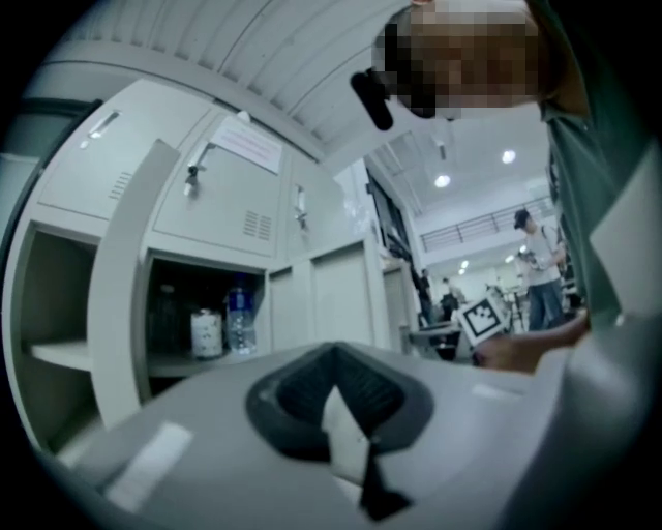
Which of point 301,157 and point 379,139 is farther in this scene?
point 379,139

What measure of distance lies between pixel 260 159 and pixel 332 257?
410 mm

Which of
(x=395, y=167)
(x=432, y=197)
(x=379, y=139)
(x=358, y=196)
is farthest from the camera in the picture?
(x=432, y=197)

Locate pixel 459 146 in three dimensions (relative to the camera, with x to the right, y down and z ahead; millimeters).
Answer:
(3729, -3521, 3145)

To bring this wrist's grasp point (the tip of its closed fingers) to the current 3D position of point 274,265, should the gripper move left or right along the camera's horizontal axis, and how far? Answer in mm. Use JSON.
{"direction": "left", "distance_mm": 148}

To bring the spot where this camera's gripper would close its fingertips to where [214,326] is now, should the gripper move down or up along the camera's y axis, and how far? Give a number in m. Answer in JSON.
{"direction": "down", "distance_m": 0.092}

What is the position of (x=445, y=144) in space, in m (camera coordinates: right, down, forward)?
(3.201, -3.470, 3.196)

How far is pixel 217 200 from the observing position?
0.287 metres

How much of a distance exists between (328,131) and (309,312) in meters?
1.839

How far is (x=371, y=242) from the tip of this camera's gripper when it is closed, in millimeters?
136

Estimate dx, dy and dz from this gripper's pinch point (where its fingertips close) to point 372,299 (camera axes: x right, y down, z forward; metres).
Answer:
(0.043, -0.011, 0.083)

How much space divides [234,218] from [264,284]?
0.188 m

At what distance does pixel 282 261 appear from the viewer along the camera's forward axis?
387 mm

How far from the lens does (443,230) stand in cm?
488.8

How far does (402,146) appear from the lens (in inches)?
135.97

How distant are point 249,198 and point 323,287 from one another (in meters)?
0.301

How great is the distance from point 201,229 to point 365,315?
1.104 feet

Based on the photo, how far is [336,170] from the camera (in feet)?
5.313

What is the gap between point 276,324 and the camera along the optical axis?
0.309 metres

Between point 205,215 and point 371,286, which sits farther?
point 205,215

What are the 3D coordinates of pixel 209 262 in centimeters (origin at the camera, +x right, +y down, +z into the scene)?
(-24.2, -0.7, 26.1)

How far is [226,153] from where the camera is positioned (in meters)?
0.315

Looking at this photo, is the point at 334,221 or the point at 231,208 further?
the point at 334,221

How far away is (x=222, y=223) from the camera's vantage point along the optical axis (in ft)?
0.943

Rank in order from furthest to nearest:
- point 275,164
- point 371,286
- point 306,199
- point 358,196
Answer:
point 358,196
point 306,199
point 275,164
point 371,286

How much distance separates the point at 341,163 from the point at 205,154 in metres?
1.559

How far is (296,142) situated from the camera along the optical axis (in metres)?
1.145
